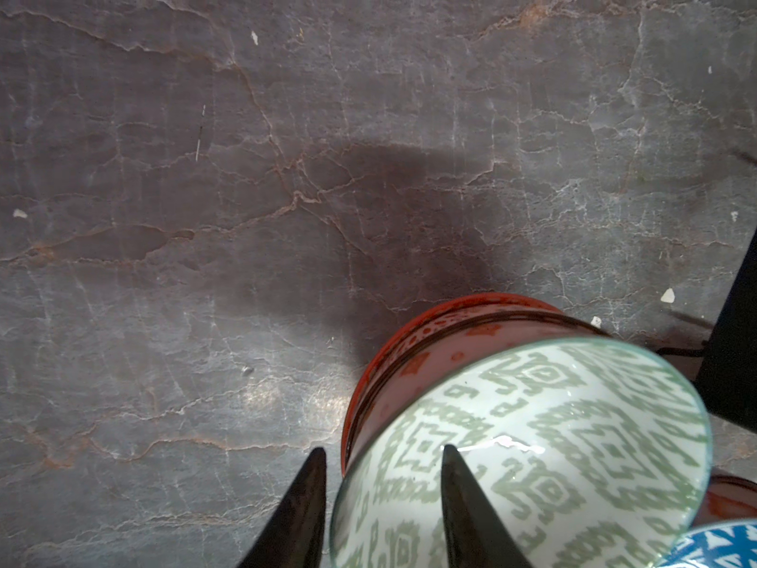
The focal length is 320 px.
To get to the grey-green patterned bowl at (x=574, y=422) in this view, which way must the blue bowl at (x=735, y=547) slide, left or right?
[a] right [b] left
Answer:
[b]
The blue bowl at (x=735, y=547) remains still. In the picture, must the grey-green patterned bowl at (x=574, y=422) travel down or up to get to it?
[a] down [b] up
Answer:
[a]
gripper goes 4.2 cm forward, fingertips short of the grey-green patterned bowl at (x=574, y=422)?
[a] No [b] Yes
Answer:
[a]
